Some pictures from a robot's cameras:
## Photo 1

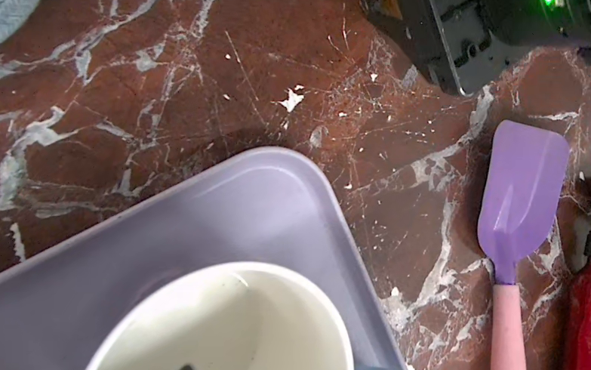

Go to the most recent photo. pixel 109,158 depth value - 25 cm
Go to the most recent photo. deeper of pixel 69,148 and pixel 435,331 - pixel 435,331
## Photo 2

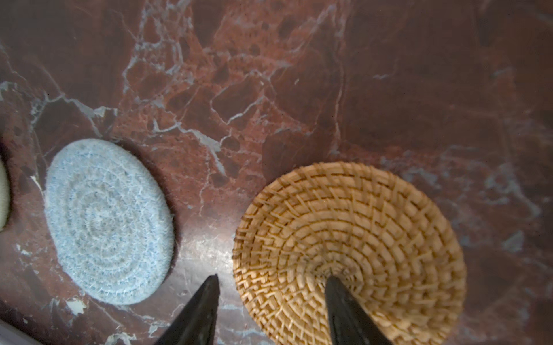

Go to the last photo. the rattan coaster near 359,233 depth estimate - 9 cm
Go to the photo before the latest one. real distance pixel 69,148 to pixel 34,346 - 7 cm
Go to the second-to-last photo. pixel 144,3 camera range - 25 cm
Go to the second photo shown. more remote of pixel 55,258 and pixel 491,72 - pixel 55,258
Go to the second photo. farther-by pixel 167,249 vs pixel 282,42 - 3 cm
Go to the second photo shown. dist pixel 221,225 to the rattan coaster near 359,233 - 7 cm
